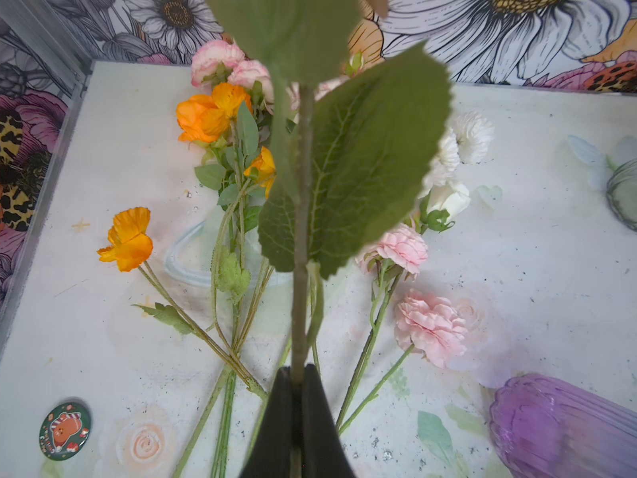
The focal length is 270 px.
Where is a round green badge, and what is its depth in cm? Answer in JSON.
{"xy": [64, 432], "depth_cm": 28.1}
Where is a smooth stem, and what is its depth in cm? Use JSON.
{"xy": [223, 375], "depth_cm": 28.6}
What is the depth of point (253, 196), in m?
0.332
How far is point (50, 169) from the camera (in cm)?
41.4
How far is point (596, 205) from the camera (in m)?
0.364
